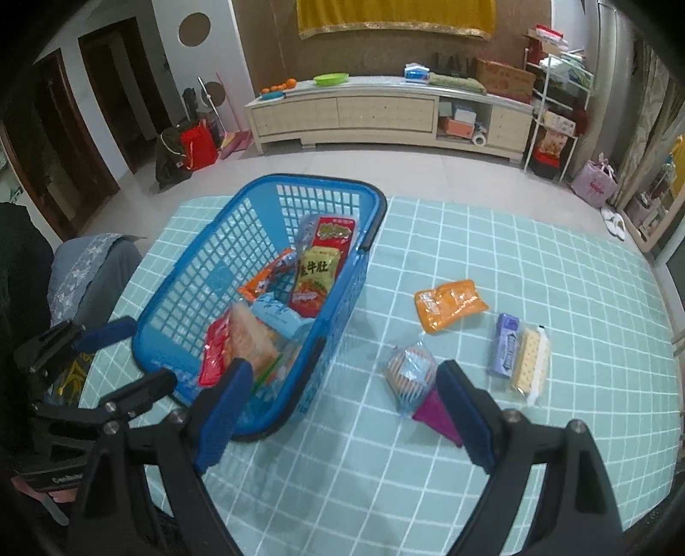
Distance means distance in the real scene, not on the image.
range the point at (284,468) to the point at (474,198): 125.9 cm
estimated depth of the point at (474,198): 108.0 cm
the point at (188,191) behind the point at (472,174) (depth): 23.3 cm
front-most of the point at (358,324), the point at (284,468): the point at (284,468)
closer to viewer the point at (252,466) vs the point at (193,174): the point at (252,466)
